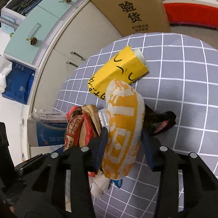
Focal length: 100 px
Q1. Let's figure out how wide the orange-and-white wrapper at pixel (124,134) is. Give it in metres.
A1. 0.04 m.

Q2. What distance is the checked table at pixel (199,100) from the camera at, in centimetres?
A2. 12 cm.

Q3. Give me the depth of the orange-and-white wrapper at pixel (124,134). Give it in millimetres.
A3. 101 mm.

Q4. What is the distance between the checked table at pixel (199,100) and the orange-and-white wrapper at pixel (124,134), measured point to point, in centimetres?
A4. 11 cm.

